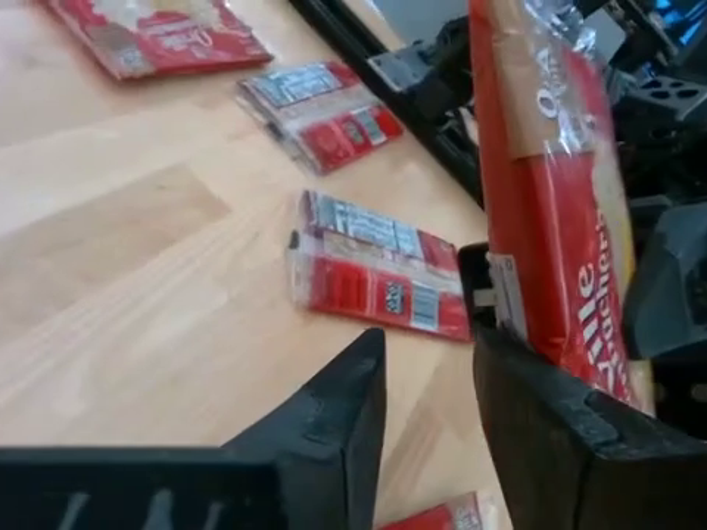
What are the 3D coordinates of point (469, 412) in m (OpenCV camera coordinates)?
(0.090, 0.115, 0.363)

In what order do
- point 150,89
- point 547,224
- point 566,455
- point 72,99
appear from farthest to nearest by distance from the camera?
1. point 150,89
2. point 72,99
3. point 547,224
4. point 566,455

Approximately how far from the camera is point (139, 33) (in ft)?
1.165

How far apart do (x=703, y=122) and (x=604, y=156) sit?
18.2 cm

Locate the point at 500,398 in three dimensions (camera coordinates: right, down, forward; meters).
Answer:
(0.027, 0.024, 0.084)

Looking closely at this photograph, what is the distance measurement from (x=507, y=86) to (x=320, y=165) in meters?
0.317

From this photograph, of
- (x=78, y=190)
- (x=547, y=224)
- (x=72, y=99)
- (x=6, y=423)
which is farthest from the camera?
(x=72, y=99)

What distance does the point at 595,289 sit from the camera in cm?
11.1

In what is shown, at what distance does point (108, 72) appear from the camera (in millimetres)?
340

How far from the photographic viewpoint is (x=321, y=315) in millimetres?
333

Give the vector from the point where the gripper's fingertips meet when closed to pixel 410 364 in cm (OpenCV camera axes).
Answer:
(2.5, 5.4, 24.5)

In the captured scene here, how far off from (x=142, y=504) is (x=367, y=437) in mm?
42

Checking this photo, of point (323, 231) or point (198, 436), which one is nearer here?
point (198, 436)

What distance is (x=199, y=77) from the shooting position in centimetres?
39.0

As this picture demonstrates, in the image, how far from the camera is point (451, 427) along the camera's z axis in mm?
343

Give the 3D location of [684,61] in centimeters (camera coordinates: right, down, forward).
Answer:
(19.9, -12.3, 27.2)

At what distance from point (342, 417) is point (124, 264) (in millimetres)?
244

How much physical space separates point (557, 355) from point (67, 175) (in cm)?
28.6

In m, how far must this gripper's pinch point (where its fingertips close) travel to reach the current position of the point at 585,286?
0.039

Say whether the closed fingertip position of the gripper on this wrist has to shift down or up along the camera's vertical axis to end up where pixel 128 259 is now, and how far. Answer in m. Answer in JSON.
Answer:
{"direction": "up", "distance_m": 0.023}

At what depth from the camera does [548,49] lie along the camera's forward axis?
11.0 cm

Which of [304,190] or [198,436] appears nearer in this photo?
[198,436]

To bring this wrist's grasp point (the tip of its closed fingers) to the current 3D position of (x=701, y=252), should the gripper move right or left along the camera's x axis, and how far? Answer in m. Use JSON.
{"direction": "right", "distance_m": 0.101}

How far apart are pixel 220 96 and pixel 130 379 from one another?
24.4 centimetres

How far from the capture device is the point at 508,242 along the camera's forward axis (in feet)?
0.331

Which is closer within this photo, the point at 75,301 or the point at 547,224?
the point at 547,224

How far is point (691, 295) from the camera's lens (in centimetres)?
15.3
